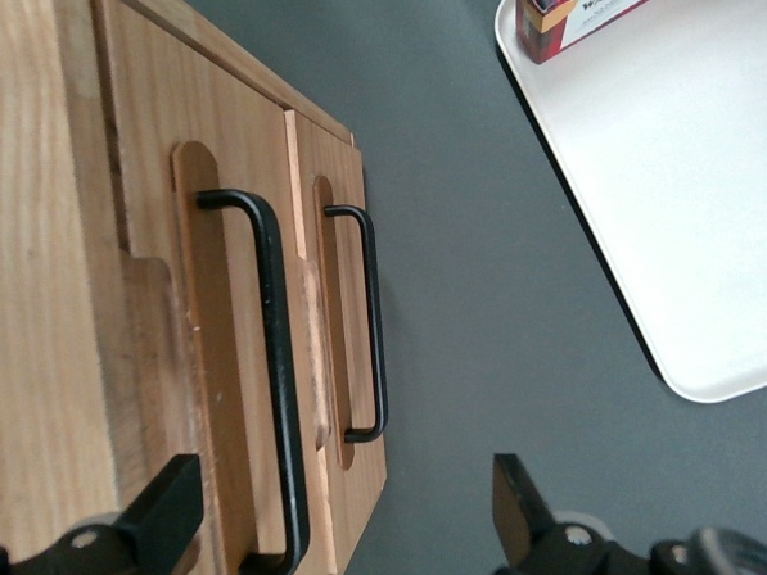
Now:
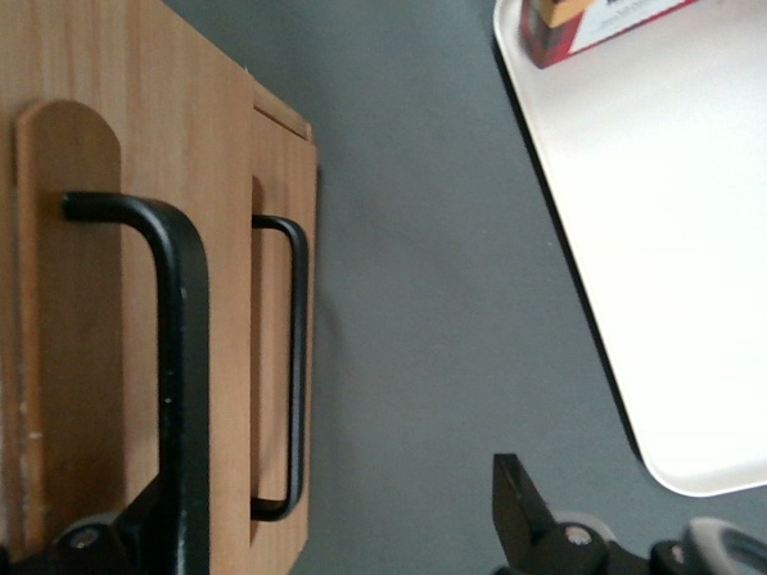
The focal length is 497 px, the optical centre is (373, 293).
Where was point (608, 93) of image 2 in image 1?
[596, 76]
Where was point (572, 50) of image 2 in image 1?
[562, 46]
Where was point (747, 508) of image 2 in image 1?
[756, 409]
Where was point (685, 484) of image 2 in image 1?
[702, 393]
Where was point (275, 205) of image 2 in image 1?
[339, 199]
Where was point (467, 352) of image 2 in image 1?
[503, 306]
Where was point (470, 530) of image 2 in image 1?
[523, 457]
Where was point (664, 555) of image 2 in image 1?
on the gripper
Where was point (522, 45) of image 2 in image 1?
[520, 47]
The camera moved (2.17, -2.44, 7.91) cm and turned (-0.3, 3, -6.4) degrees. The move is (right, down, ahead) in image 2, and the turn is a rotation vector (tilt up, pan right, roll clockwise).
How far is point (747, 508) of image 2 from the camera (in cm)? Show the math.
In image 1: (756, 409)
Lens distortion: small
With the camera's turn undone = (756, 409) rotated by (0.3, -3, 6.4) degrees = (701, 441)
Parallax in y = 441 - 508 = -67 px
Pixels from centre = 441 - 293 = 148 px
Depth = (focal length * move down - pixels from centre * move ahead) / parallax = (497 * (-2.44) - 148 * 7.91) / (-67) = (-1212.68 - 1170.68) / (-67) = -2383.36 / (-67) = 35.6 cm
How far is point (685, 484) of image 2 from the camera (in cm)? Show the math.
In image 1: (702, 393)
Lens distortion: small
With the camera's turn undone = (702, 393) rotated by (0.3, -3, 6.4) degrees = (653, 421)
Parallax in y = 421 - 484 = -63 px
Pixels from centre = 421 - 293 = 128 px
Depth = (focal length * move down - pixels from centre * move ahead) / parallax = (497 * (-2.44) - 128 * 7.91) / (-63) = (-1212.68 - 1012.48) / (-63) = -2225.16 / (-63) = 35.3 cm
